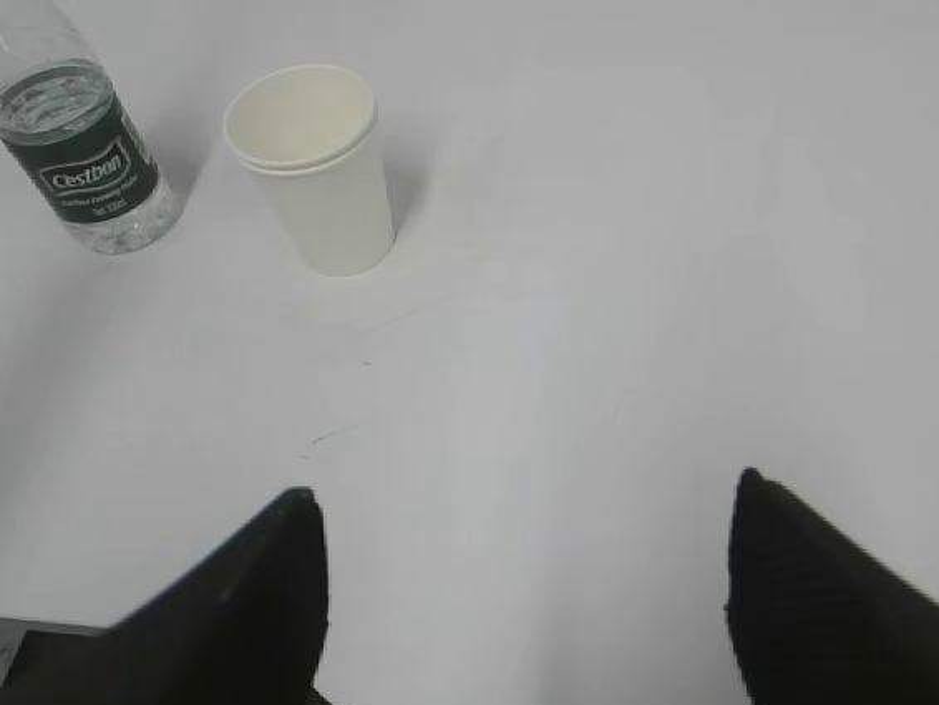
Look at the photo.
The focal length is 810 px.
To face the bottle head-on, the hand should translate 0.21 m to the left and 0.00 m up.
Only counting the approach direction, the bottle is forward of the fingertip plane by 0.32 m.
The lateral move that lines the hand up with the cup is 0.09 m to the left.
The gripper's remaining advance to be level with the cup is 0.27 m.
